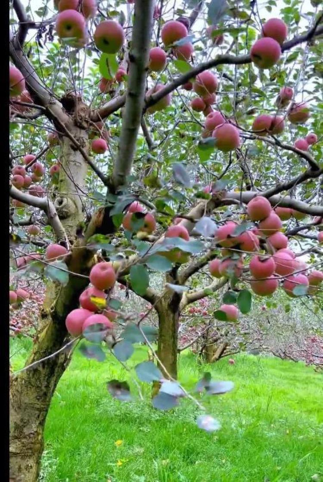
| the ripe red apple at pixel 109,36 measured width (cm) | 7.8 |
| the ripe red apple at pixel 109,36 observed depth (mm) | 1635 |
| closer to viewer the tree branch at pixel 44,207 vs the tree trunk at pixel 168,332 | tree branch |
